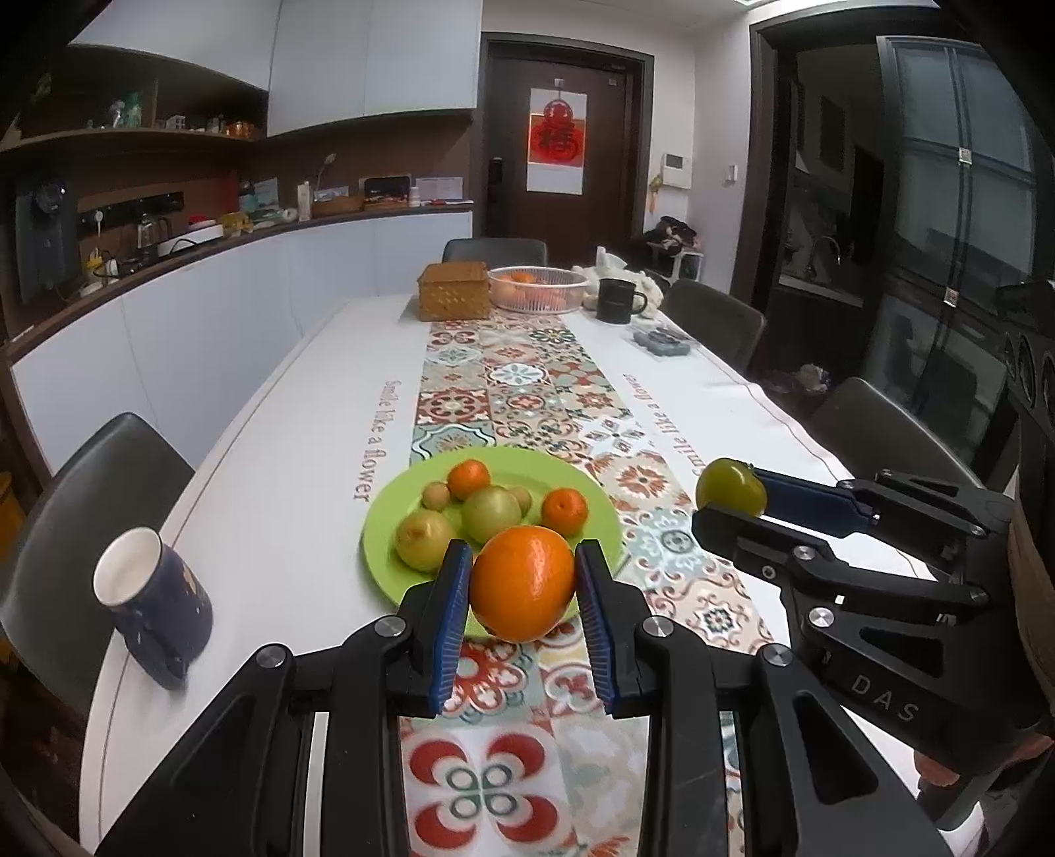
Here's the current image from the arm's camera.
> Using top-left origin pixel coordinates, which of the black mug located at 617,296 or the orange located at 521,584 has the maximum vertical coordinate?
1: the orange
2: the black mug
1: the orange
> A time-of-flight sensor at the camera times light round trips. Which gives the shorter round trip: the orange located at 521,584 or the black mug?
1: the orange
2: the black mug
1: the orange
